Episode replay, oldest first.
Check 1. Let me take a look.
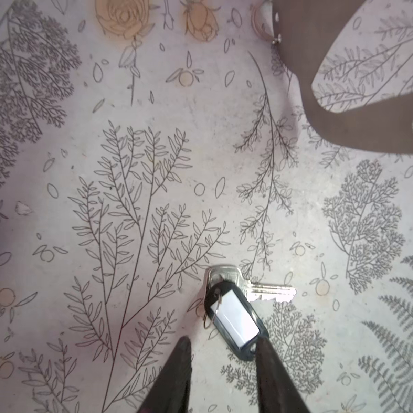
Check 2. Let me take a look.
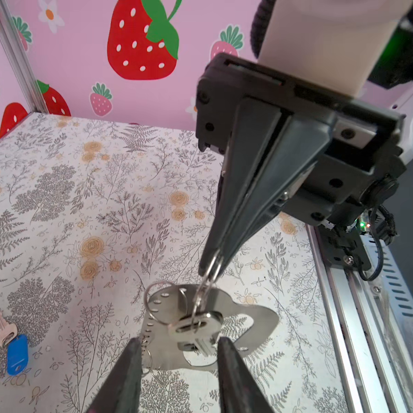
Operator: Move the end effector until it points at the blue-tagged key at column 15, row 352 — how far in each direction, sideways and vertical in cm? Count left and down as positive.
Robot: +20, +18
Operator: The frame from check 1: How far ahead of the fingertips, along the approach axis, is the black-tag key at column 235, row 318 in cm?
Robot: 3
